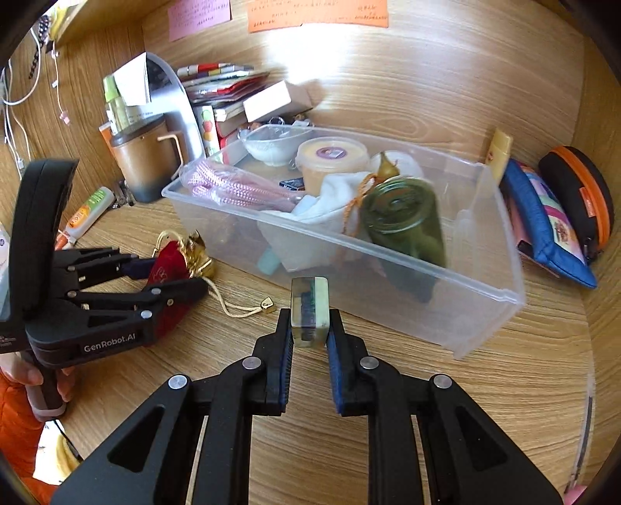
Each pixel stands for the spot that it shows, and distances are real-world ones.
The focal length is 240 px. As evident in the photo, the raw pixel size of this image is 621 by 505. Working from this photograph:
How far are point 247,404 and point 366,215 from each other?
9.9 cm

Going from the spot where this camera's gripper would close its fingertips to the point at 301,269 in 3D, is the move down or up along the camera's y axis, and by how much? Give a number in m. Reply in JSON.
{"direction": "up", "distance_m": 0.029}

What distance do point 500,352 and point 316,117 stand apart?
1.245 feet

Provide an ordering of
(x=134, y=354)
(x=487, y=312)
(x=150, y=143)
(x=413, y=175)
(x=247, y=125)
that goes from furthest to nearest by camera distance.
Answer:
(x=247, y=125)
(x=150, y=143)
(x=413, y=175)
(x=134, y=354)
(x=487, y=312)

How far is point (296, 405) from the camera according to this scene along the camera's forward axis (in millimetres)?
129

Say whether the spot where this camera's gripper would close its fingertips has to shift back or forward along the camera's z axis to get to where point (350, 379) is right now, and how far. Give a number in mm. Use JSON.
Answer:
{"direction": "back", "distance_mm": 56}

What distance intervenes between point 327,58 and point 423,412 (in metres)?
0.386

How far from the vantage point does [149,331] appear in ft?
0.355

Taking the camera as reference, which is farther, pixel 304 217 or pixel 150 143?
pixel 150 143

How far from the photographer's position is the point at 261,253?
0.542ft

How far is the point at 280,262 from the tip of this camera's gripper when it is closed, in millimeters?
50

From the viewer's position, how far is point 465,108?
23.1cm

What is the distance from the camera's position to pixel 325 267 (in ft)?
0.460

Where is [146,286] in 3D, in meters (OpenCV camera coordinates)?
(-0.110, 0.020, 0.138)

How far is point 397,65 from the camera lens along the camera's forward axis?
229 millimetres

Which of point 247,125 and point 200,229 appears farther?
point 247,125

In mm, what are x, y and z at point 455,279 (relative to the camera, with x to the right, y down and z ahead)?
(69, 10, 96)

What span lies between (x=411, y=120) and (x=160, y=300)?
0.365 m

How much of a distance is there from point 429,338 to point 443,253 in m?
0.066

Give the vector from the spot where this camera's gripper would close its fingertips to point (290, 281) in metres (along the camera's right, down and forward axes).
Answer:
(-0.013, -0.020, 0.048)

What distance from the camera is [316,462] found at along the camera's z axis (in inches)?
4.04

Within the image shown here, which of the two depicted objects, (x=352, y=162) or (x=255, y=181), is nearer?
(x=255, y=181)

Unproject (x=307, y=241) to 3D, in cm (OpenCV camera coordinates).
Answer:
(0.1, -0.9, 12.9)

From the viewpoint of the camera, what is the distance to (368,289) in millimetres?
135

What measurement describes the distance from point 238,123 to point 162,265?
0.792 feet

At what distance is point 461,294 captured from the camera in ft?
0.325

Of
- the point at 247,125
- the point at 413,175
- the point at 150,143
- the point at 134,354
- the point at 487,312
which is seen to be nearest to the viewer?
the point at 487,312
